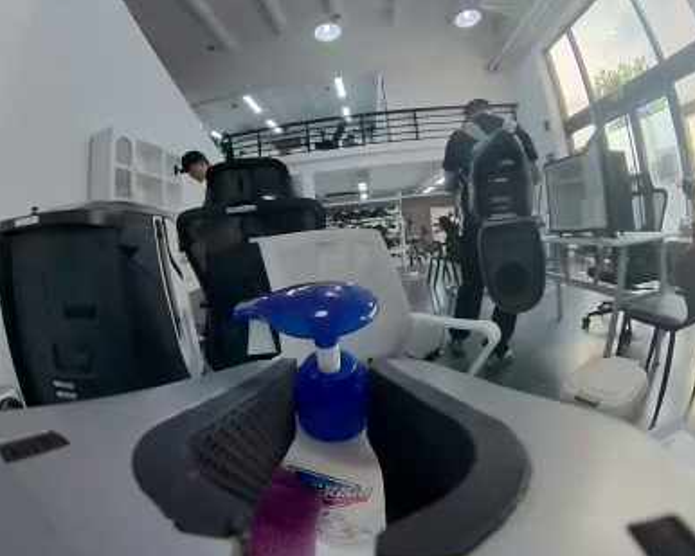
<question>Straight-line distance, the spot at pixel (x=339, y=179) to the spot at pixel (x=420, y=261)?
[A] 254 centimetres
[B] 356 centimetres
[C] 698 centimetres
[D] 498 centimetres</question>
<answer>[A] 254 centimetres</answer>
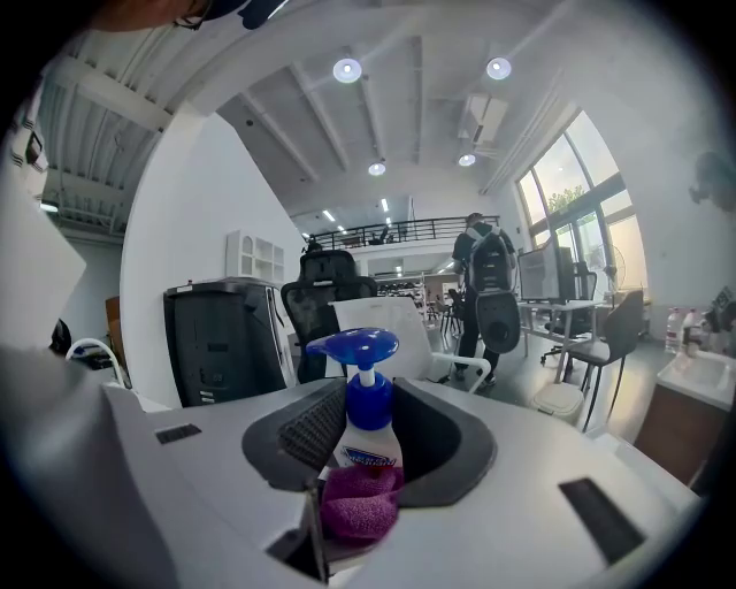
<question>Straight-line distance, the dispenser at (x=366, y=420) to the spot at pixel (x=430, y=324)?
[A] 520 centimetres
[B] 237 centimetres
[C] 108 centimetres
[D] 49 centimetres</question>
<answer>[A] 520 centimetres</answer>
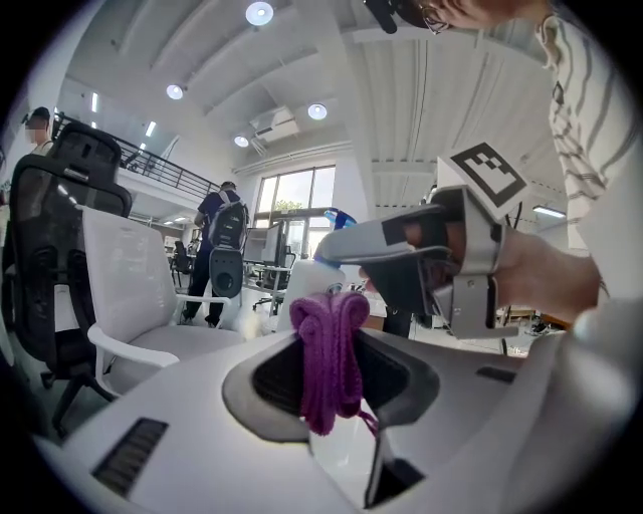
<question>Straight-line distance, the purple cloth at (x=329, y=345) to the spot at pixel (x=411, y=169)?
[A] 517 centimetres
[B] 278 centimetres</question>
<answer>[B] 278 centimetres</answer>
